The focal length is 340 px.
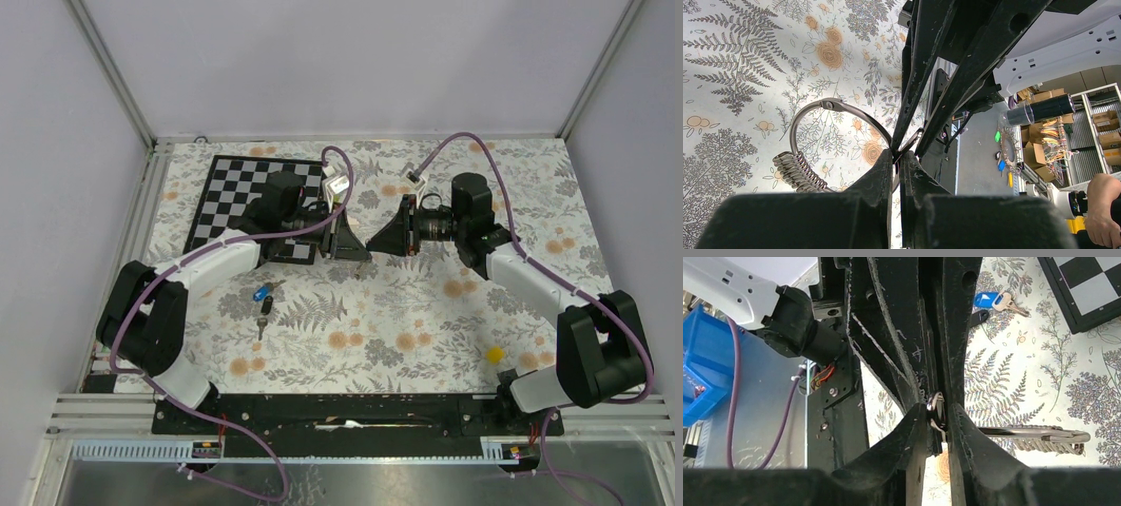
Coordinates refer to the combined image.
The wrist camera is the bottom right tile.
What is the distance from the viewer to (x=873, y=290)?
0.518 ft

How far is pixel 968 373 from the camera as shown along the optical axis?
0.41 m

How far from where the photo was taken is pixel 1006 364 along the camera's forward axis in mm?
374

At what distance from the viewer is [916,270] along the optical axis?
0.427ft

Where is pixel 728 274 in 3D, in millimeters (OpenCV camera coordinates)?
(-214, -132, 440)

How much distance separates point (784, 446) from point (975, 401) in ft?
1.19

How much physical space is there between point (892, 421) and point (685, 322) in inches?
26.46

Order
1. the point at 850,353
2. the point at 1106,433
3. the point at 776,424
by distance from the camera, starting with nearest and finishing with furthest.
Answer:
the point at 1106,433 → the point at 850,353 → the point at 776,424

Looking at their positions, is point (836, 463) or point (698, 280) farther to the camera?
point (836, 463)

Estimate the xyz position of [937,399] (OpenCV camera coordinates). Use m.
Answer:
(0.016, 0.008, 0.151)

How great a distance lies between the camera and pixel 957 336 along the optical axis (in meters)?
0.15

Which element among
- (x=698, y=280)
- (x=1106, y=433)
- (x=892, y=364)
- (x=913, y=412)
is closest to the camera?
(x=913, y=412)

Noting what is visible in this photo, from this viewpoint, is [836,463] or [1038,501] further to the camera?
[836,463]

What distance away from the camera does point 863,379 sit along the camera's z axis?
1.734 ft

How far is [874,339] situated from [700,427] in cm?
84.2

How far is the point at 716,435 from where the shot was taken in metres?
0.79

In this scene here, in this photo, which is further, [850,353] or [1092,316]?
[850,353]

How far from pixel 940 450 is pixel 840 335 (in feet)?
1.48

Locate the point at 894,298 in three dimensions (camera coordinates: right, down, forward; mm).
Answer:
(-3, -32, 133)

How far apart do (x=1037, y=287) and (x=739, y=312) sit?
1.221 ft

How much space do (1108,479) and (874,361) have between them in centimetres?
15.6

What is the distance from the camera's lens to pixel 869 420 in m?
0.49

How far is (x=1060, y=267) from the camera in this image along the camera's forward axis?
1.139 ft
